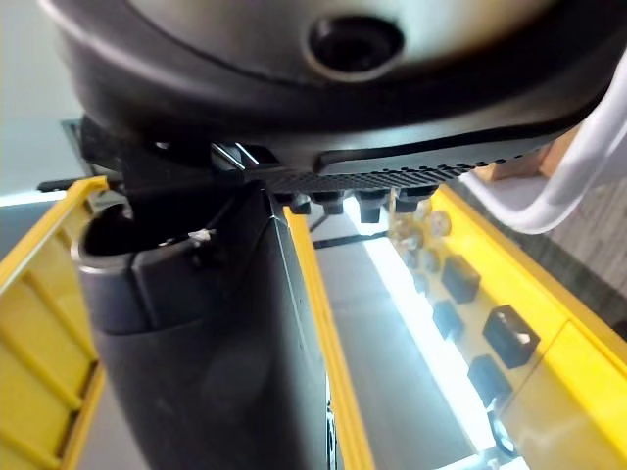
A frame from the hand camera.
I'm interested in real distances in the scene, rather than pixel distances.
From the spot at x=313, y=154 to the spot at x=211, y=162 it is two centimetres.
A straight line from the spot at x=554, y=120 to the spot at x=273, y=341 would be seven centimetres long.
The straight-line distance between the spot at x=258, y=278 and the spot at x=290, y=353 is two centimetres.
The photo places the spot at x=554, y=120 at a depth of six centimetres.
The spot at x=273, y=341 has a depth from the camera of six centimetres.
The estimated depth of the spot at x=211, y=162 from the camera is six centimetres.
